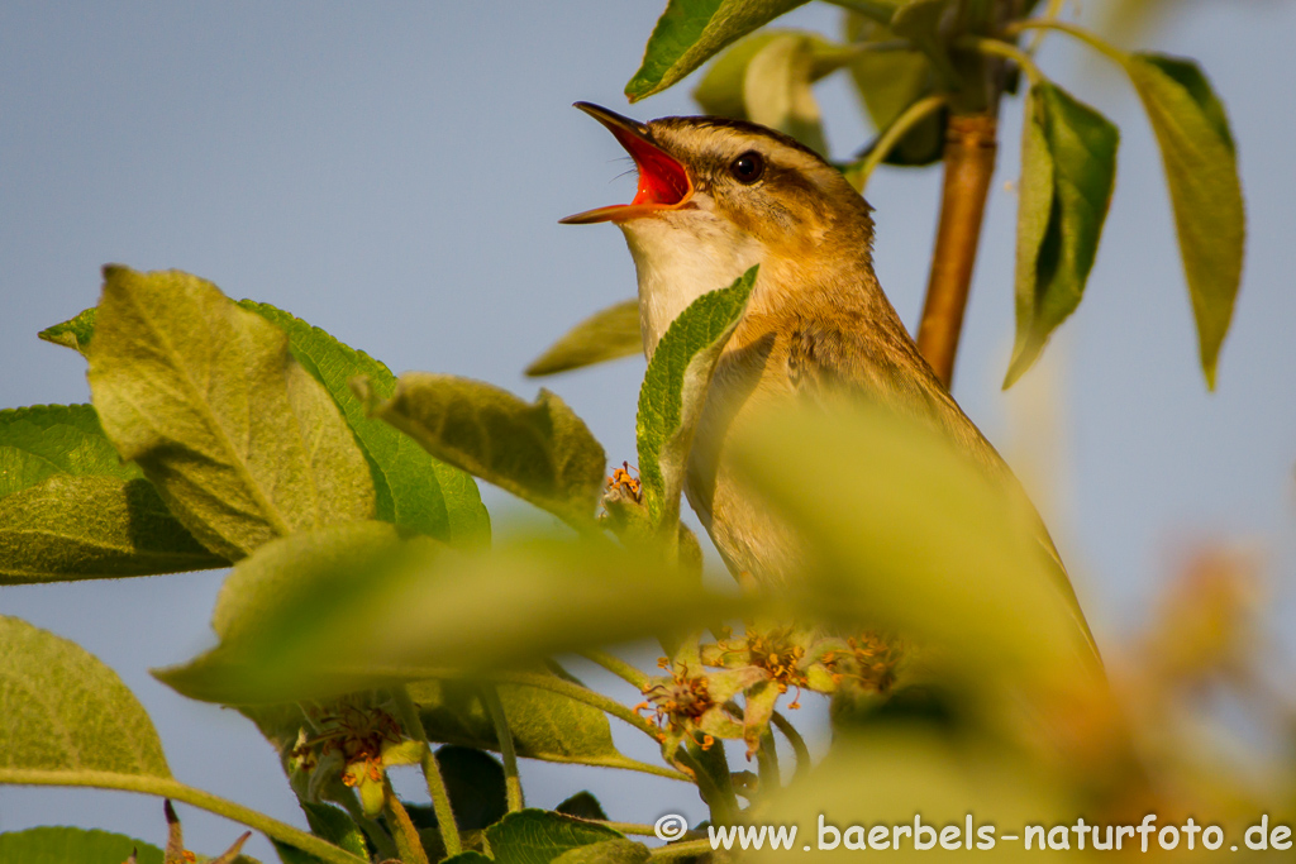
Which of these is closer to the viewer: the singing bird at (785, 316) or the surface at (34, 557)?
A. the surface at (34, 557)
B. the singing bird at (785, 316)
A
The singing bird at (785, 316) is how far from the surface at (900, 510)?
A. 189 mm
B. 108 mm
B
Please verify whether the lens is less than 50 mm from the surface at (928, 621).
A. No
B. Yes
A
